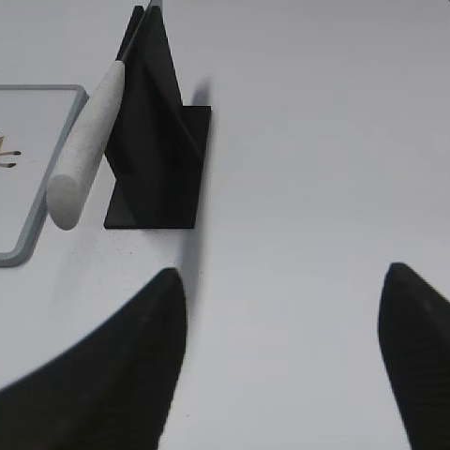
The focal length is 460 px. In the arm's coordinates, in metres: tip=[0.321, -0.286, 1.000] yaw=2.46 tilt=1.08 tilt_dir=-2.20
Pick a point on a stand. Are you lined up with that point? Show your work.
Stand: pixel (157, 141)
Where the gripper would land if it went straight down: below the image
Error right in the image ~ -0.117 m
Error up in the image ~ 0.227 m
Image right, in the arm's axes = (cos(yaw), sin(yaw)) = (cos(2.46), sin(2.46)) = (-0.777, 0.630)
Image up, in the arm's axes = (-sin(yaw), cos(yaw)) = (-0.630, -0.777)
Move = error right * image right + error up * image up = -0.117 * (-0.777, 0.630) + 0.227 * (-0.630, -0.777) = (-0.052, -0.250) m
Target = tip + move = (0.321, -0.286) + (-0.052, -0.250) = (0.269, -0.536) m
Distance to move = sqrt((-0.052)**2 + (-0.250)**2) = 0.255 m
Lined up (within 0.02 m)? 0.255 >= 0.02, so no
